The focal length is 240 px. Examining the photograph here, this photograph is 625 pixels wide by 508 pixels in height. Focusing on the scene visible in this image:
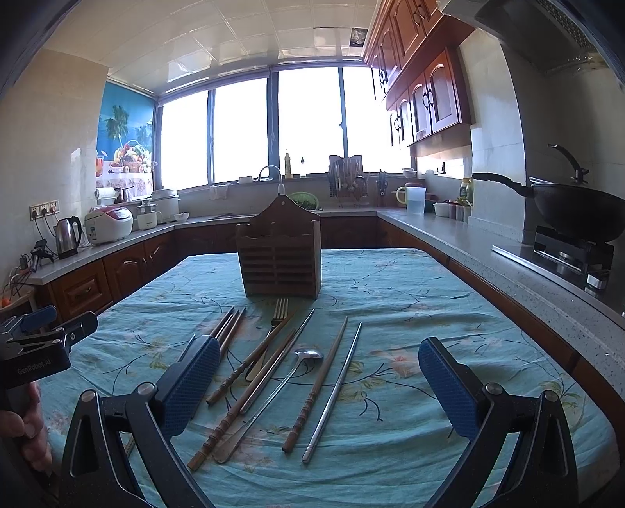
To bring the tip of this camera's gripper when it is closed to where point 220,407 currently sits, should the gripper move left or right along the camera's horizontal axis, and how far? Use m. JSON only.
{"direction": "left", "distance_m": 0.097}

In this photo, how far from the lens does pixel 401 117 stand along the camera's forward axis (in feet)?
4.771

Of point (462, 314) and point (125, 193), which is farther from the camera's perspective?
point (125, 193)

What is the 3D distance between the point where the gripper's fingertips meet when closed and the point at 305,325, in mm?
221

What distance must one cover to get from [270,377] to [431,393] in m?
0.170

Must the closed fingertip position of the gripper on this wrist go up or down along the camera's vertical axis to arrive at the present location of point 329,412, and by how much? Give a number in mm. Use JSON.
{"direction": "down", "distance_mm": 96}

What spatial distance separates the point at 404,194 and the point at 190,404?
1.466 m

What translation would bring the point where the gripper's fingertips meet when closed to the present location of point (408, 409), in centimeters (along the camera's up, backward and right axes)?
(-9.4, -5.3, 8.2)

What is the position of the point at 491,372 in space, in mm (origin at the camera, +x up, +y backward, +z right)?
(-118, -200, 197)

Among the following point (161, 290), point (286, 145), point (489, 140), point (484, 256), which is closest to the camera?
point (484, 256)

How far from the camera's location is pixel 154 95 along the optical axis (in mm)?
1599

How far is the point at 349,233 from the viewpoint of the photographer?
4.933 ft

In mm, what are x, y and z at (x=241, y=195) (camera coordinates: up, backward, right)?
(618, -1940, -656)

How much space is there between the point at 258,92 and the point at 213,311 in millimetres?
2271

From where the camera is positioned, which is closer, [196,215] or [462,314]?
[462,314]

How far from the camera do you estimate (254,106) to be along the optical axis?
1.840m

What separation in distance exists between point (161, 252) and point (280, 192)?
1003 millimetres

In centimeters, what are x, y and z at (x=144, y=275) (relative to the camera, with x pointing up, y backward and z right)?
(-4.6, -117.5, -104.1)

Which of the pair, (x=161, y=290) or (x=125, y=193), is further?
(x=125, y=193)

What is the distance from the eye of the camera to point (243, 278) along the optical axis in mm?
441

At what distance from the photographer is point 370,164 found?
78.96 inches

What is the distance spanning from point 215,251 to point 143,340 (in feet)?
4.405

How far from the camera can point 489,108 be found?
587mm

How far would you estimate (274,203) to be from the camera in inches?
17.90

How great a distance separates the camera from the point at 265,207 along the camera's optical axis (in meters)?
1.957

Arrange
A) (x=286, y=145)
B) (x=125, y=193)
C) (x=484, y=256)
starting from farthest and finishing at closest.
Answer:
(x=286, y=145), (x=125, y=193), (x=484, y=256)

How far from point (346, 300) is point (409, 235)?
593 millimetres
